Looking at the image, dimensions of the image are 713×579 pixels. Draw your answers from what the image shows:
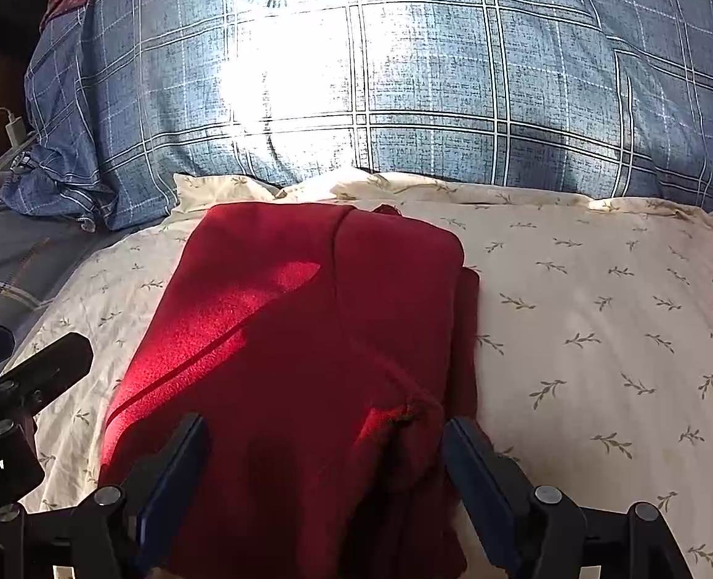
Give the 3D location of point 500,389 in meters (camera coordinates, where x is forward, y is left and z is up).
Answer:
(0.204, -0.085, -0.057)

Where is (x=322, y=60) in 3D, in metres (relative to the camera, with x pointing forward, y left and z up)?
(0.381, 0.033, 0.267)

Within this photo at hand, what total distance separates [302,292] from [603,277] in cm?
24.2

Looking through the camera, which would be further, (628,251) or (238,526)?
(628,251)

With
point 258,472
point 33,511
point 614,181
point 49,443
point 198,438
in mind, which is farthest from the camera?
point 614,181

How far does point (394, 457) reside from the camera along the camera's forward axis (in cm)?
12.6

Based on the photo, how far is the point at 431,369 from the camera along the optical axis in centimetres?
15.3

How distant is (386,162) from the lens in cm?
42.1

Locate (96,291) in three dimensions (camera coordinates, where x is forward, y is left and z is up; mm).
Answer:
(335, 276, 2)

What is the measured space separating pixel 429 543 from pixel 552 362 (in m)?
0.136

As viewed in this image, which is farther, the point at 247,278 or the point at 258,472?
the point at 247,278

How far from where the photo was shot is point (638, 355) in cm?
20.3

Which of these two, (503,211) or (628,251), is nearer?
(628,251)

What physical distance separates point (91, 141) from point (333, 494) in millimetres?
589

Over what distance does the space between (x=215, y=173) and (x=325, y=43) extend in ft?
0.717

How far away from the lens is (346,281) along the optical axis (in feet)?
0.668

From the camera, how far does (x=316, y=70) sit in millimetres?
386

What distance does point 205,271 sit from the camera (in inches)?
9.14

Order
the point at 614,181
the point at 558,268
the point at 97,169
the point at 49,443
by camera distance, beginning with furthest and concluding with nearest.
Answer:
the point at 97,169
the point at 614,181
the point at 558,268
the point at 49,443

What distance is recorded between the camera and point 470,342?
0.720 ft

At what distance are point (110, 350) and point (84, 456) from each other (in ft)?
0.324

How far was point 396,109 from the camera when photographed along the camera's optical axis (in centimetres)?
38.7

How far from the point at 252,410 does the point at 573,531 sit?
12.3cm
